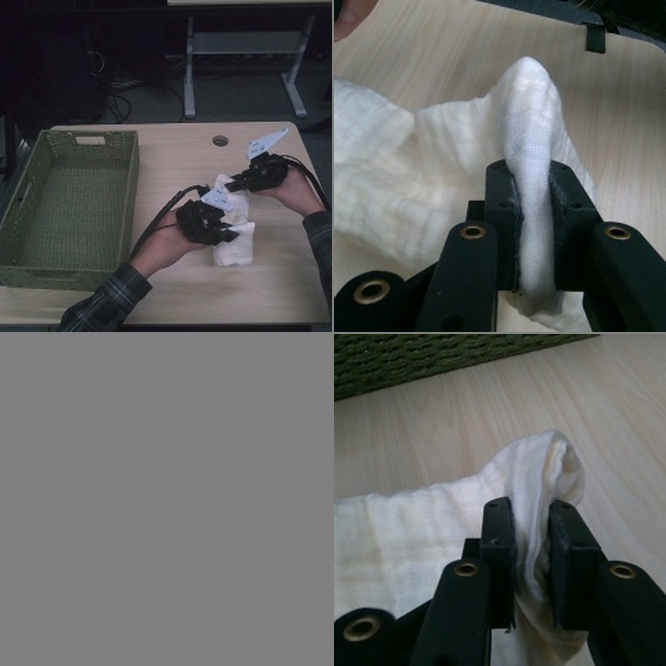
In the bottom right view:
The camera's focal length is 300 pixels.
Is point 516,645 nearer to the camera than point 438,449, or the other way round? point 516,645
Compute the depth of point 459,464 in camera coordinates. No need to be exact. ~24 centimetres
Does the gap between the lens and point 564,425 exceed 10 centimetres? yes
